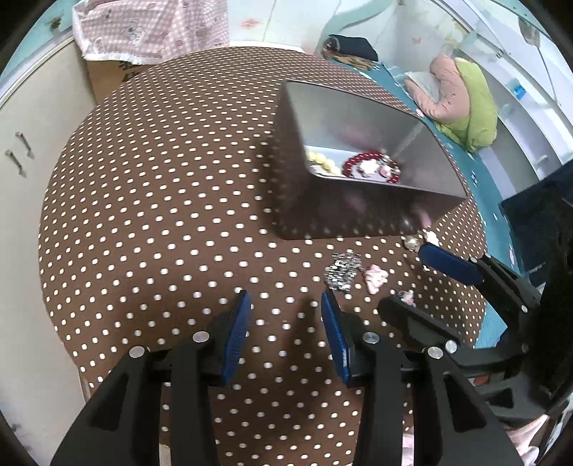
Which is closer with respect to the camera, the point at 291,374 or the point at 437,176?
the point at 291,374

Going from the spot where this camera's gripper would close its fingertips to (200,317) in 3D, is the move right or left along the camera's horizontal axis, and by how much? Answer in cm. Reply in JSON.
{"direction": "left", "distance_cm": 5.2}

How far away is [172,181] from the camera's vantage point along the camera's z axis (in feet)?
0.493

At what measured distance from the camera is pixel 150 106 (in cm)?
17.8

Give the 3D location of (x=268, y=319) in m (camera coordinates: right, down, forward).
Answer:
(-0.012, 0.049, 0.131)

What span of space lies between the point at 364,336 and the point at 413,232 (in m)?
0.142

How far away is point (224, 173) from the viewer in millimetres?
164

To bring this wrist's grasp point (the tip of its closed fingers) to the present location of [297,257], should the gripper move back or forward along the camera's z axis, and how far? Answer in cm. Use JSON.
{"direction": "forward", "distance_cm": 2.2}

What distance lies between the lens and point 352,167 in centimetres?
19.8

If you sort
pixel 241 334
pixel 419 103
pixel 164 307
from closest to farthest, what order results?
1. pixel 241 334
2. pixel 164 307
3. pixel 419 103

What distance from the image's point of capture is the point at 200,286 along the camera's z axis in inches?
5.03

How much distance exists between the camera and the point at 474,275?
123mm

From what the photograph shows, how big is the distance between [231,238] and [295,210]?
5.1cm

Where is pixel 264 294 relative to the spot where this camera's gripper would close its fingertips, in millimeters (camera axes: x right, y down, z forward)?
(-14, -1, 6)

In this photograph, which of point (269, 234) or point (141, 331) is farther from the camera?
point (269, 234)

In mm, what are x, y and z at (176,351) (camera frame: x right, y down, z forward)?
(-40, 40, 66)

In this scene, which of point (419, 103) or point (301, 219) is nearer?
point (301, 219)

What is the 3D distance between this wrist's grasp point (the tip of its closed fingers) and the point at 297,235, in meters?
0.043

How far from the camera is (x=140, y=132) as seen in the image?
16.1cm

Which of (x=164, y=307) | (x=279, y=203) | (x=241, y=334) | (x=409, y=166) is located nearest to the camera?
(x=241, y=334)

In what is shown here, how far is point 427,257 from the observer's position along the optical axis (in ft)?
0.506

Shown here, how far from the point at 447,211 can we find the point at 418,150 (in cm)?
7.2

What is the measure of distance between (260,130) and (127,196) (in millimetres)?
134

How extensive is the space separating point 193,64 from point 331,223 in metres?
0.315

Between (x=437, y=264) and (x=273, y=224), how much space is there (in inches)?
5.28

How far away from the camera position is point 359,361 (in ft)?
0.229

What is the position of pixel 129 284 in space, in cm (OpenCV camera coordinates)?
(-10.2, 2.8, 11.5)
